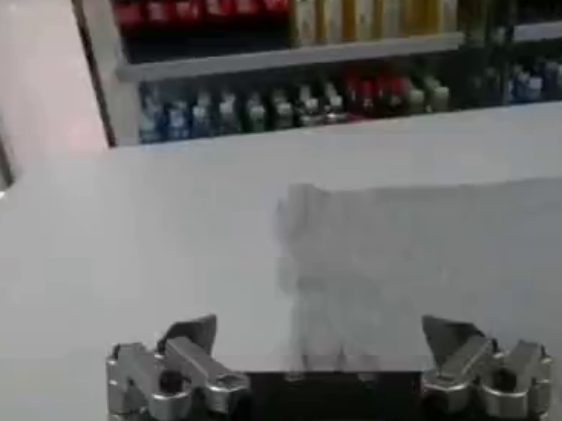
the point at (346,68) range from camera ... 1.48m
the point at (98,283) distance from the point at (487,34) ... 1.14m
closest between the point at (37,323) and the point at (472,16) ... the point at (37,323)
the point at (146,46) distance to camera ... 1.27m
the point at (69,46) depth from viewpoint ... 1.80m
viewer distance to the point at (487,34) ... 1.19m
